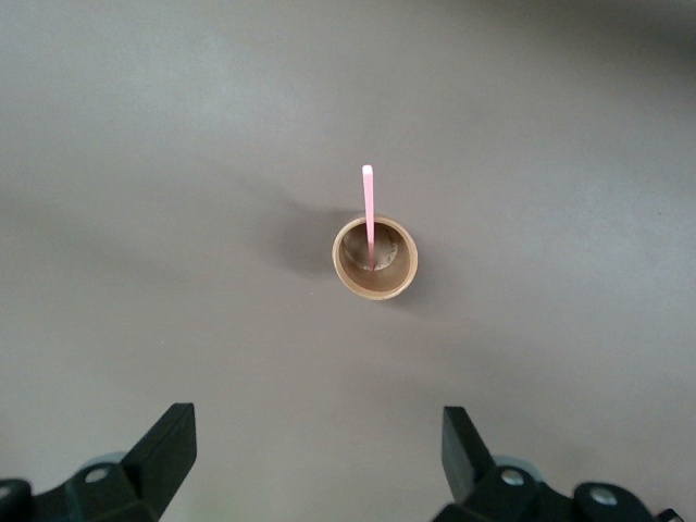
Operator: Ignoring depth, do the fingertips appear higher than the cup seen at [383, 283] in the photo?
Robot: No.
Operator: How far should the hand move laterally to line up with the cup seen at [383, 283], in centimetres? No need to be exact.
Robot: Estimate: 5cm to the right.
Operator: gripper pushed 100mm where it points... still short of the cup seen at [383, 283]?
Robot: Yes
